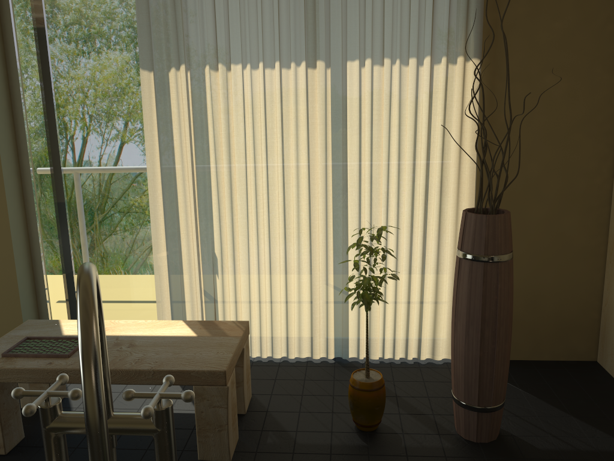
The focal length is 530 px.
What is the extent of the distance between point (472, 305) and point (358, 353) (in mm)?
1024

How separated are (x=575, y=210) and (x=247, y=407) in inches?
77.0

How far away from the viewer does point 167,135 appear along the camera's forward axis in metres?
2.83

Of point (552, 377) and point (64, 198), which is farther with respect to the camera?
point (64, 198)

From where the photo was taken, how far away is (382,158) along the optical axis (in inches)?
108

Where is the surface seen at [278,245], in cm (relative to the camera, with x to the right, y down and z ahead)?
(-15, 12, 289)

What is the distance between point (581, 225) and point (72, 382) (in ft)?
8.36

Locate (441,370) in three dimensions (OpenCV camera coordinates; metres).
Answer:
(0.73, 0.80, 2.88)

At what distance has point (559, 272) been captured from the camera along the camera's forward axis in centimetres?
286

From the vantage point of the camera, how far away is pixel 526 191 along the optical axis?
278 cm

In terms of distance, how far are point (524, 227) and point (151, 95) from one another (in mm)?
2087

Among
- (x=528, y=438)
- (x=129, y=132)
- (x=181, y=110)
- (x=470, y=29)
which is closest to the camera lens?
(x=528, y=438)

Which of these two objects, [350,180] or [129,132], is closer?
[350,180]

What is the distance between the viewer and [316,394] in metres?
2.66

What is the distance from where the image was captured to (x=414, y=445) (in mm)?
2229

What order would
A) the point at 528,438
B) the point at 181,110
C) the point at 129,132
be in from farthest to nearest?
the point at 129,132
the point at 181,110
the point at 528,438

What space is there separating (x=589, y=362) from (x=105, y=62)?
316 centimetres

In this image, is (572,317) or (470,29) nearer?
(470,29)

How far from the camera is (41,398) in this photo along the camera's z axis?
735 millimetres

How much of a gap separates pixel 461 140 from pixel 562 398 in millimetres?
1350

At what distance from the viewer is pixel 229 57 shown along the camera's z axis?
107 inches

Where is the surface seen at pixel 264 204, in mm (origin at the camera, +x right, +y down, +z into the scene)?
(-231, -94, 2870)

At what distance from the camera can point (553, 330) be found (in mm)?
2921
